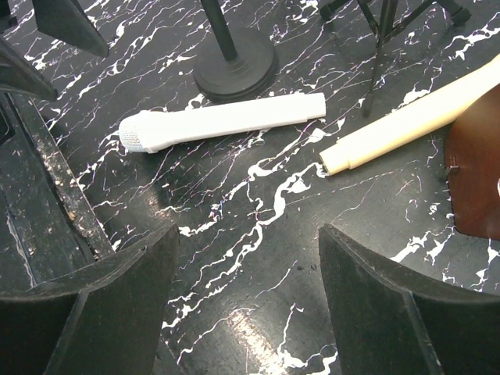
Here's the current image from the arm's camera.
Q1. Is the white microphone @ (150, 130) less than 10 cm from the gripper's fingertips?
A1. Nope

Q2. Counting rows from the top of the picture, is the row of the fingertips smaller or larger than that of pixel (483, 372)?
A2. Smaller

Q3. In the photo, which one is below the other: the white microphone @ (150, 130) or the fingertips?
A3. The fingertips

